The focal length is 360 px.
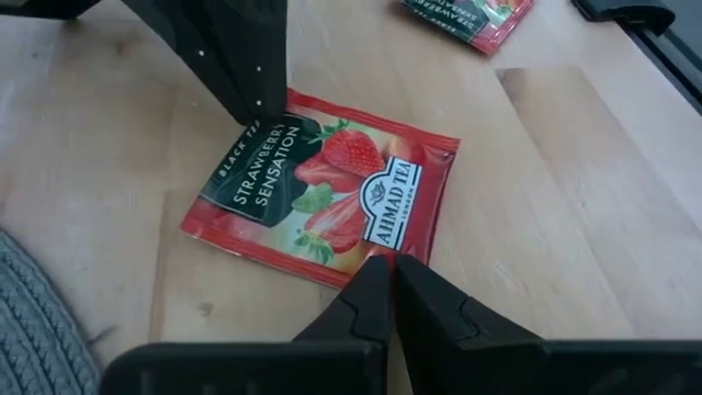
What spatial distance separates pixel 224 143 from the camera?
150mm

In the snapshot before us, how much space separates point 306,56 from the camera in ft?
0.580

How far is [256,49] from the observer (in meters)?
0.132

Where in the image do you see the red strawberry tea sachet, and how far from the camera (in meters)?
[320,190], 0.136 meters

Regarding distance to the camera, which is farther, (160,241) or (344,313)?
(160,241)

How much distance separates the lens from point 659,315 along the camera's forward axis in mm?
127

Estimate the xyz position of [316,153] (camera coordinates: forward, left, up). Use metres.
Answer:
(0.144, 0.015, 0.020)

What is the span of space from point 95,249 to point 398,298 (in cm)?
10.4

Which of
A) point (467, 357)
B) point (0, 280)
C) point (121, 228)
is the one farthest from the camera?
point (121, 228)

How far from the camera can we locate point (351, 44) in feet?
0.612

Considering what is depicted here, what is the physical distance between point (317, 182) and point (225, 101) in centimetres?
5.1

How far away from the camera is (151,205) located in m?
0.132

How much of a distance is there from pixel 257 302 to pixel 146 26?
150 millimetres

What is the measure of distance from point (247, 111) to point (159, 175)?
0.043m

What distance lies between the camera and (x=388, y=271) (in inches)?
3.66

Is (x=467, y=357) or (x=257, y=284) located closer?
(x=467, y=357)

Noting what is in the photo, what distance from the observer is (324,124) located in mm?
151

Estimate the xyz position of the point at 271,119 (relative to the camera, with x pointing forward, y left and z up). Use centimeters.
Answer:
(14.6, 3.4, 3.4)
